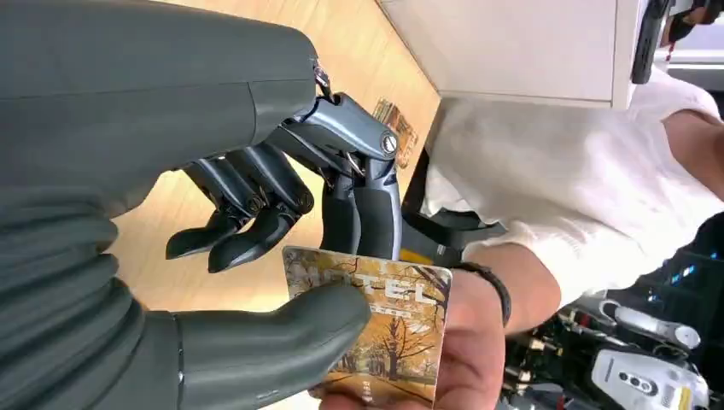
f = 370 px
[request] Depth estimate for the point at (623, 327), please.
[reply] Maybe 1333 mm.
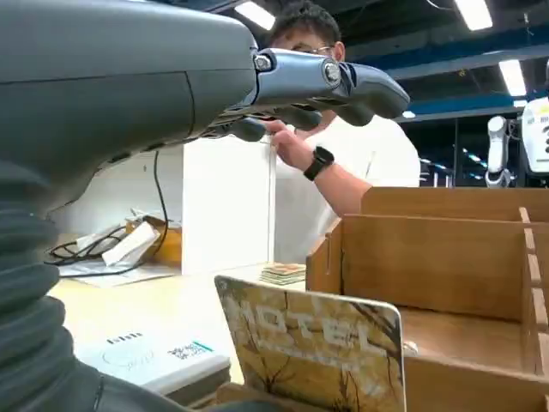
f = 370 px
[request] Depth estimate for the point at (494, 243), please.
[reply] Maybe 176 mm.
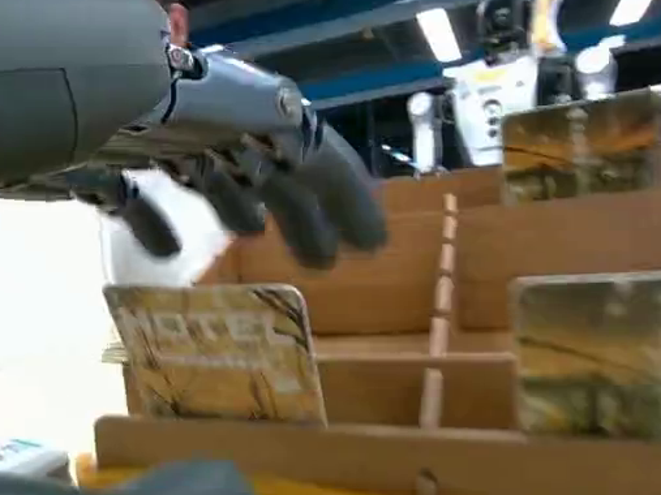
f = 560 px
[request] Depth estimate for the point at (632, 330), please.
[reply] Maybe 101 mm.
